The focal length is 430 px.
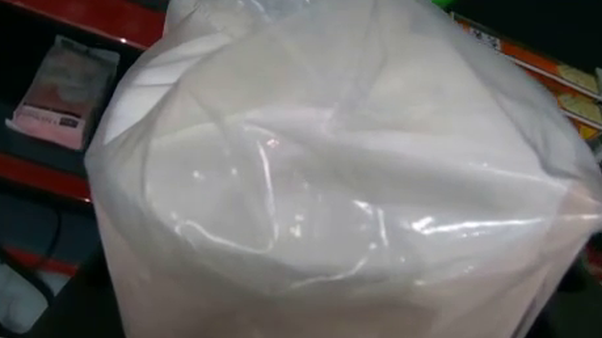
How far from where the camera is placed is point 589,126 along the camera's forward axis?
1.503 feet

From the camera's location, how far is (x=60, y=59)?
0.760 m

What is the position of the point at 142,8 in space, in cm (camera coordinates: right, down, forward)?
(-14.5, -14.5, 38.8)

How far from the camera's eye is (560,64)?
19.25 inches

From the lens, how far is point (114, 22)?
39.4 cm

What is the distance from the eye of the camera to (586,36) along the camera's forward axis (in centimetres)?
56.1

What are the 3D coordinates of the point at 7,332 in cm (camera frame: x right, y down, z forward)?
(-66.6, 37.0, 94.1)

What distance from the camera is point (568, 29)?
553 mm

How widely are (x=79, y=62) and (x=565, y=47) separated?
29.82 inches

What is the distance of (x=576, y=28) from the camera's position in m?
0.559

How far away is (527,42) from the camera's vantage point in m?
0.515

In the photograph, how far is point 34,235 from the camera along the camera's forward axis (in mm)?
975

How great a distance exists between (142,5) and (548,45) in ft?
1.496

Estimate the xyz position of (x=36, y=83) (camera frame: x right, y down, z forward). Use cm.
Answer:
(-45.7, -14.8, 72.5)
